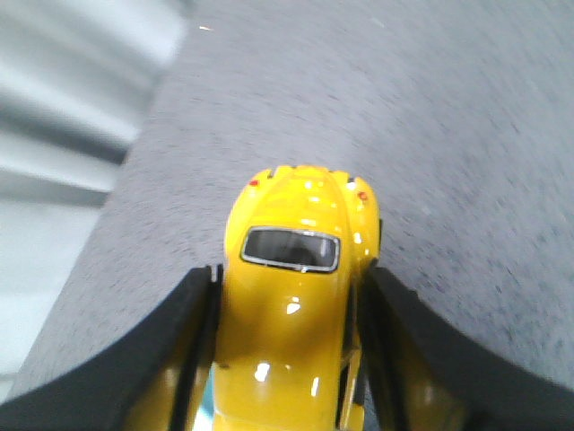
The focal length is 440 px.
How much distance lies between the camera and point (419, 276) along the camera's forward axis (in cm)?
28.6

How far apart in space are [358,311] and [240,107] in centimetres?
30.2

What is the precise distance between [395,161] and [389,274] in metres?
0.21

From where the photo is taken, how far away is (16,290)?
40.4 cm

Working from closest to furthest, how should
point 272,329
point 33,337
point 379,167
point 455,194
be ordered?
point 272,329, point 455,194, point 379,167, point 33,337

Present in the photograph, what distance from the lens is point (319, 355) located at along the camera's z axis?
10.9cm

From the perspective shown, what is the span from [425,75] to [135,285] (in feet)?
0.99

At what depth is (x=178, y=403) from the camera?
8.8 centimetres

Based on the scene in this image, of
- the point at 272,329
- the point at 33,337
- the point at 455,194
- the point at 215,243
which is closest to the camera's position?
the point at 272,329

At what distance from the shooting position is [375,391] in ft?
0.34

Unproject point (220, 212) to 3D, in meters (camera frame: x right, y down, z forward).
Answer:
(-0.058, 0.014, 0.376)

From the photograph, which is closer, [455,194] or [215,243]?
[455,194]

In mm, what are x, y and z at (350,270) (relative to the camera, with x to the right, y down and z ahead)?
(17, 20, 118)

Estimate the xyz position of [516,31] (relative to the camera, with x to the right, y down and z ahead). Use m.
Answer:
(0.152, -0.109, 0.295)

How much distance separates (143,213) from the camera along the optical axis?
1.372 feet

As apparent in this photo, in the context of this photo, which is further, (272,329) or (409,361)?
(272,329)

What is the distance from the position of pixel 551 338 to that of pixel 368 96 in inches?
7.80

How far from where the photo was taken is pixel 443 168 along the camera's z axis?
0.969ft

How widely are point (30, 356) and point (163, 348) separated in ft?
1.49

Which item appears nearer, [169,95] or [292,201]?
[292,201]

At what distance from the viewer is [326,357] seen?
0.11 meters

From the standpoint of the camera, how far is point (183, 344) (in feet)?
0.29

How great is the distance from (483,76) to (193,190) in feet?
0.82
